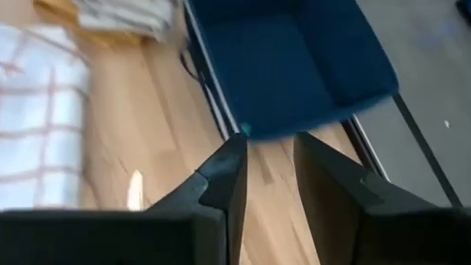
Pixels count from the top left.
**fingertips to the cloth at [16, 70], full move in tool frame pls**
30.3 cm left, then 4.9 cm down, then 28.4 cm forward.

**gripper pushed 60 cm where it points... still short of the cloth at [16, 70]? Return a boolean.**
False

